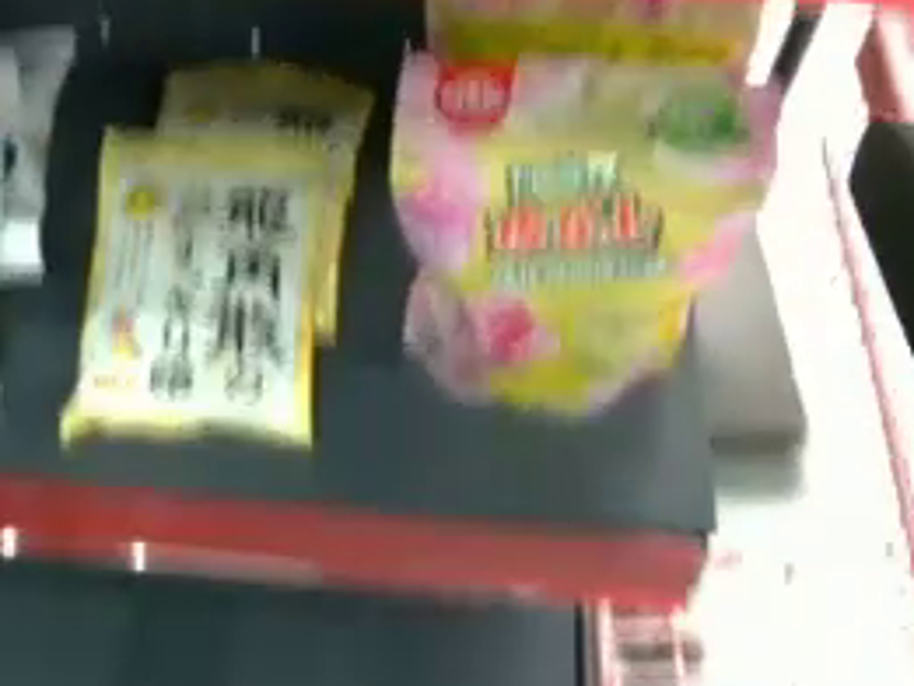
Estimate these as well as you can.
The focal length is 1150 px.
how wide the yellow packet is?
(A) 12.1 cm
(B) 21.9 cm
A
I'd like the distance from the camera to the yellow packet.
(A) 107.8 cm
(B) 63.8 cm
B
